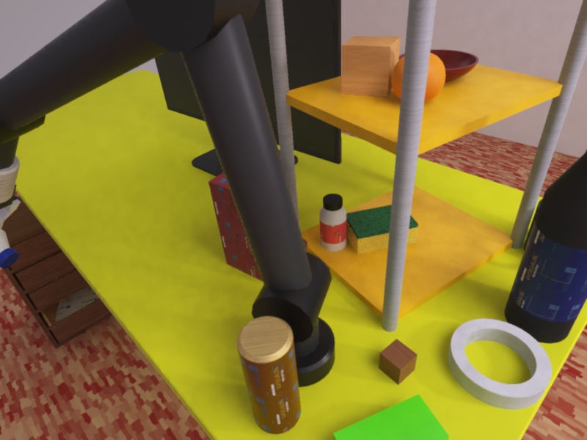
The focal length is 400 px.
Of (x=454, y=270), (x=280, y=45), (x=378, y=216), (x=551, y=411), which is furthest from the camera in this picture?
(x=551, y=411)

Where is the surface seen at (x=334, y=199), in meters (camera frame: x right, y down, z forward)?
(0.064, -0.032, 0.614)

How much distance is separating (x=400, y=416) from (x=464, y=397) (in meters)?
0.095

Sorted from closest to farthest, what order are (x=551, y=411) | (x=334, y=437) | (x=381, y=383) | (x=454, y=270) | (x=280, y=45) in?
(x=334, y=437), (x=381, y=383), (x=280, y=45), (x=454, y=270), (x=551, y=411)

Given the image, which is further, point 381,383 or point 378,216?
point 378,216

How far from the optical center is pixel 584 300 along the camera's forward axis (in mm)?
460

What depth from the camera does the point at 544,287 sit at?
457 mm

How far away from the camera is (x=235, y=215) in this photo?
0.572 m

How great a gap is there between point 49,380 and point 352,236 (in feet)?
4.742

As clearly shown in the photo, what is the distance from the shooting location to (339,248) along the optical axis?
25.48 inches

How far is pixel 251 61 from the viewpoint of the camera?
306mm

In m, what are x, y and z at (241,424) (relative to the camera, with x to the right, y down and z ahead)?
(-0.057, 0.226, 0.441)

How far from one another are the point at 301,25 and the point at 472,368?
0.559 metres

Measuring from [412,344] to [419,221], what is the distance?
0.254m

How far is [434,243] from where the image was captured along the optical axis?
0.648m

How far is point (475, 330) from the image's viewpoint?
0.492 meters

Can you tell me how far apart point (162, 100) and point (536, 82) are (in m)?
1.190

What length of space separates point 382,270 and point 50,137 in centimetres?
107.1

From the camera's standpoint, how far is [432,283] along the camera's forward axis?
576 millimetres

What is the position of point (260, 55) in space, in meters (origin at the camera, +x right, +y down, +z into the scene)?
(-0.061, -0.307, 0.747)

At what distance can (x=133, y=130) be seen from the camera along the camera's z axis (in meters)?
1.179

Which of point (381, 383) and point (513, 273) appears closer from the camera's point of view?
point (381, 383)

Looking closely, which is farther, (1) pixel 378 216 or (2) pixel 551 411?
(2) pixel 551 411
